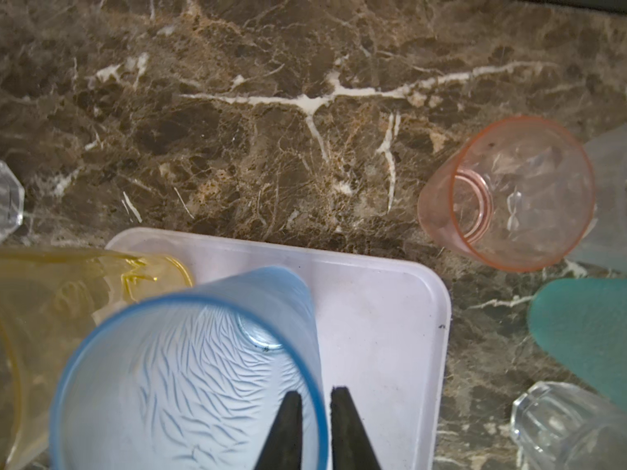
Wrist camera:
<question>How much more must the gripper move forward for its fingers to be level with the tray at 382,302? Tell me briefly.</question>
<answer>Along the tool axis, the tray at 382,302 sits beyond the tool tip by 11.4 cm.</answer>
<question>Is the tray at 382,302 on the left or right of the gripper as seen in the photo? Tell me briefly.</question>
<answer>The tray at 382,302 is positioned to the gripper's right.</answer>
